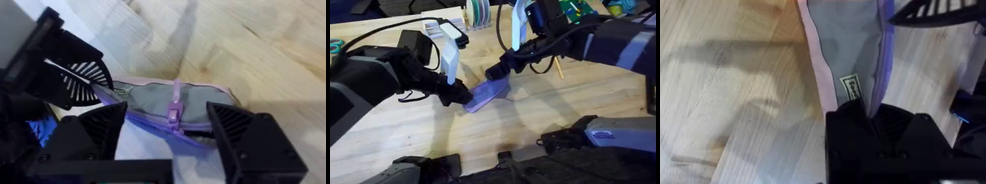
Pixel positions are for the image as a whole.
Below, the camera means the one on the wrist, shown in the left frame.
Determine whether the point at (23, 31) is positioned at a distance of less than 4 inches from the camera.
Nope
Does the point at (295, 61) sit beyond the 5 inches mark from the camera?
Yep
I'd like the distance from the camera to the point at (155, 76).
12.8 inches
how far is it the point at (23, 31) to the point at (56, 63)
2.0 inches
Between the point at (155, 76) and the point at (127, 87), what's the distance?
2.3 inches
